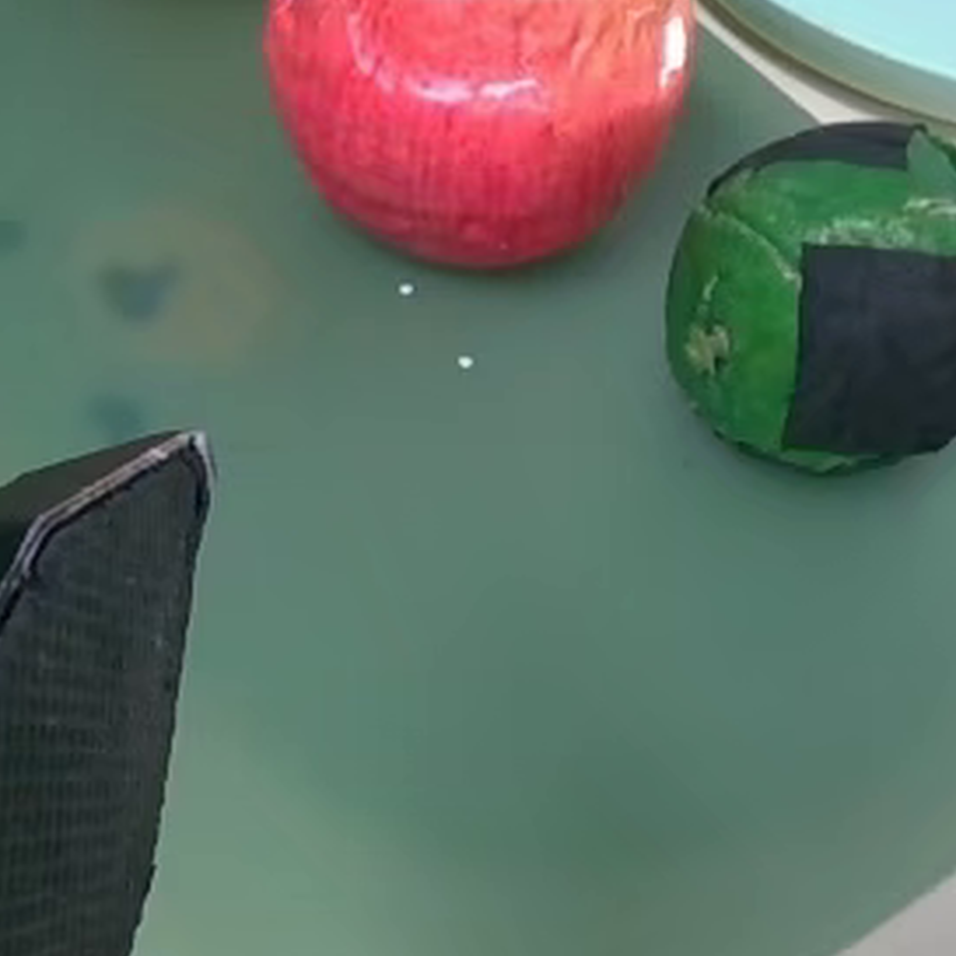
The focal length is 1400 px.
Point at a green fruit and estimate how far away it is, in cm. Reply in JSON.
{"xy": [852, 292], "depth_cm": 21.3}
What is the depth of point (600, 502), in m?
0.239
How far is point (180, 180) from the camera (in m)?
0.282
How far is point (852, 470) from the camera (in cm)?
24.7
